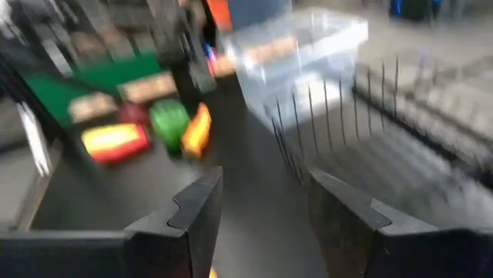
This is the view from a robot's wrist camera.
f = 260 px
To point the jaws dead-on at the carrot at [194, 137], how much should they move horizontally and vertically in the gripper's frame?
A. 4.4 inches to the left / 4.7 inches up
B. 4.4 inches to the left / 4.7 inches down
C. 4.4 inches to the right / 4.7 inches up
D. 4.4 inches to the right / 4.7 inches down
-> B
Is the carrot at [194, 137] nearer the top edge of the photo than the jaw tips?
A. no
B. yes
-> B
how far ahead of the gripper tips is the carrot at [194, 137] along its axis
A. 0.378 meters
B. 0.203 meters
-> A
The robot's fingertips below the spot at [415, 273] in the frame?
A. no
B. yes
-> A
